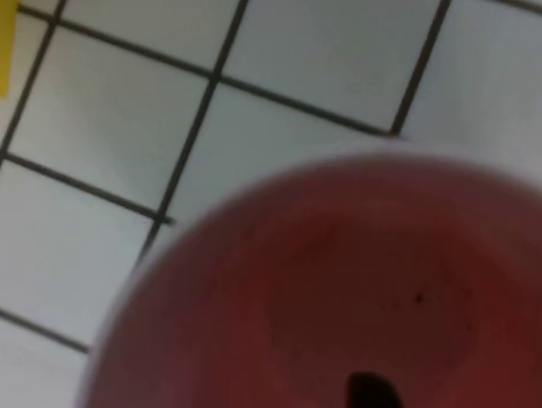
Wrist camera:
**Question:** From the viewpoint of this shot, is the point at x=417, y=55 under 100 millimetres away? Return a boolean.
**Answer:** false

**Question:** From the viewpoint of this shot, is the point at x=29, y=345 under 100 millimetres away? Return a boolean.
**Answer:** false

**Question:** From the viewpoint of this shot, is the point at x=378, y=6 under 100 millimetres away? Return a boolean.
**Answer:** false

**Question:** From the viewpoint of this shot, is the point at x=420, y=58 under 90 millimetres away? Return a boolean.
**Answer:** false

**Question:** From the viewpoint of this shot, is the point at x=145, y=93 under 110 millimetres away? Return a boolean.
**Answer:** false

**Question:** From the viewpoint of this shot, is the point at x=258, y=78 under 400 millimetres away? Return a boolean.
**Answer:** true

